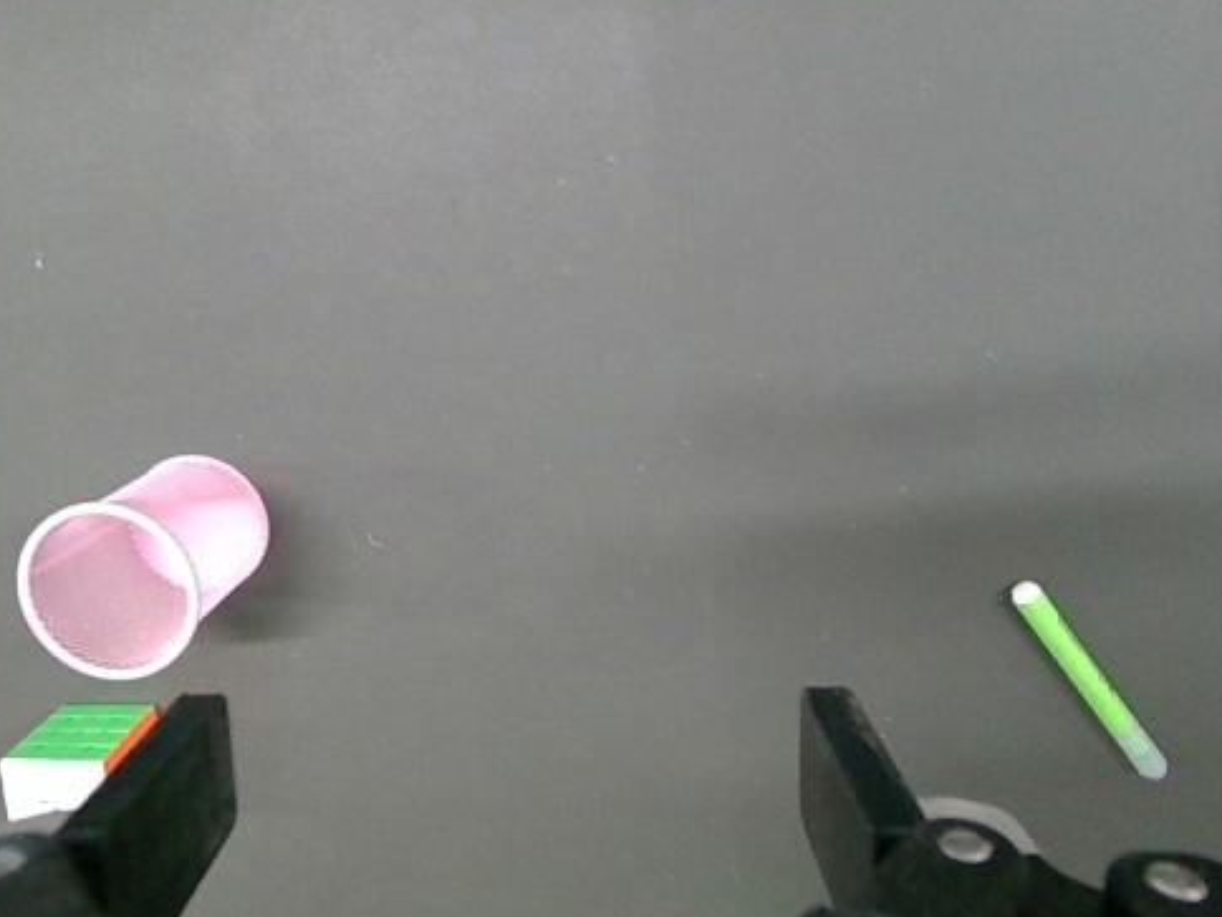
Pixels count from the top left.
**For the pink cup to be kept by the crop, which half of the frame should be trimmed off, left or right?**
right

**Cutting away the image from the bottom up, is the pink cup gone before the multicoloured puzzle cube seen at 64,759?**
no

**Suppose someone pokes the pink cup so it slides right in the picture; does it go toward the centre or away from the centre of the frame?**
toward the centre

